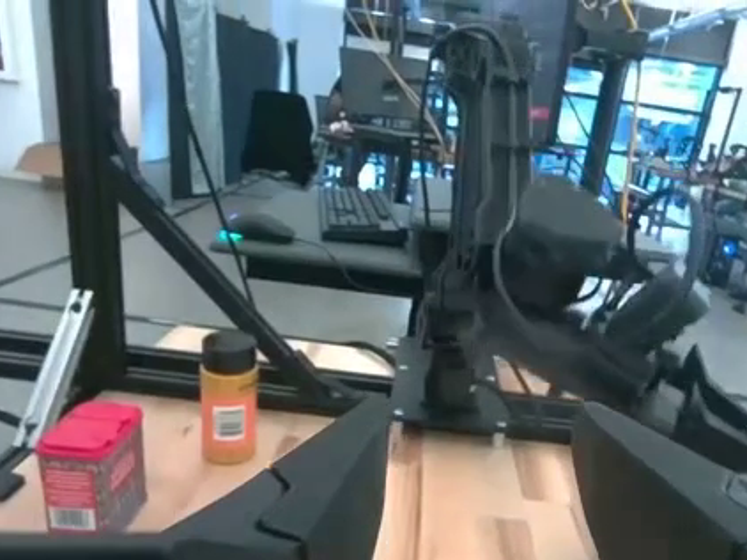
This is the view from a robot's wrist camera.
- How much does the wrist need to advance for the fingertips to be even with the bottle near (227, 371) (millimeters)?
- 338 millimeters
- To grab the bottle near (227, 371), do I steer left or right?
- left
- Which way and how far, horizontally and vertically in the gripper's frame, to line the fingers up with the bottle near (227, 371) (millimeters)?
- left: 188 millimeters and down: 150 millimeters
